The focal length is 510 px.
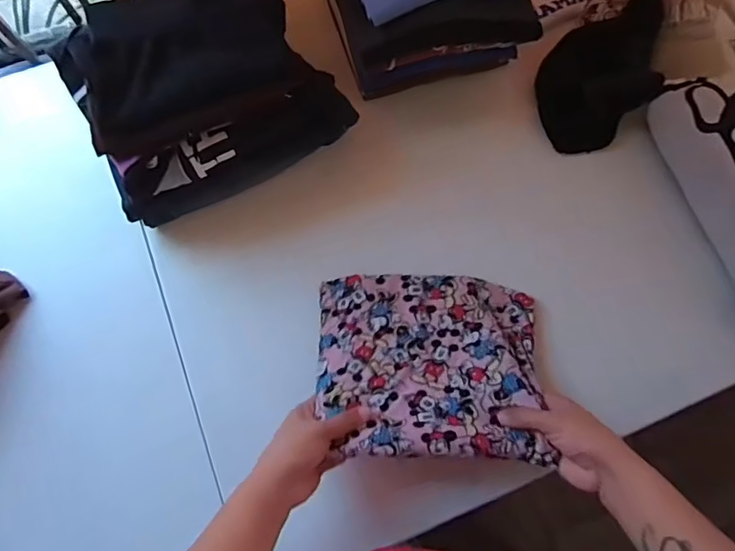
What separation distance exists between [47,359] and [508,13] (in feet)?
2.338

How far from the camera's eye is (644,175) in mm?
694

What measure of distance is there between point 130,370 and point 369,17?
1.855 feet

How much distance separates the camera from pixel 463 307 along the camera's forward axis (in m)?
0.616

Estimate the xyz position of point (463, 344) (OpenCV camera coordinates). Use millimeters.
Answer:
(108, 76, 598)

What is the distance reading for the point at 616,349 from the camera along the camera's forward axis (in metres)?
0.784

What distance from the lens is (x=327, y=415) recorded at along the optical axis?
1.776 ft

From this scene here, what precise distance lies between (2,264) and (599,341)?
2.748 feet

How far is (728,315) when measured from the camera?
668 mm

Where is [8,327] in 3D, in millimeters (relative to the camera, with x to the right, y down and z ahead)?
(-443, 62, 621)

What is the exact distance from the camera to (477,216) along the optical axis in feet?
2.809

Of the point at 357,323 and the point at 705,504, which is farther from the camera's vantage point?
the point at 705,504

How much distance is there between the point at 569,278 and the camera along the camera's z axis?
2.651ft

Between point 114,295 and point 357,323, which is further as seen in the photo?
point 114,295

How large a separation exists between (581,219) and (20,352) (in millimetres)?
784

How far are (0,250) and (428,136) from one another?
0.635 m

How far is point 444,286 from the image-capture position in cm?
63.2

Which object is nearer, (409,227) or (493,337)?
(493,337)

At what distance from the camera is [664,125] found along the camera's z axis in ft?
2.178

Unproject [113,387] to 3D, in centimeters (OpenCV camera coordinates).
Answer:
(-35.1, 15.2, 71.0)

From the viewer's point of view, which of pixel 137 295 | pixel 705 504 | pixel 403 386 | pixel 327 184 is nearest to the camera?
pixel 403 386

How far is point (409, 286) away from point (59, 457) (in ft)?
1.654

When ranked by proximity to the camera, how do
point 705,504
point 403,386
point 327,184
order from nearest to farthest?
1. point 403,386
2. point 327,184
3. point 705,504
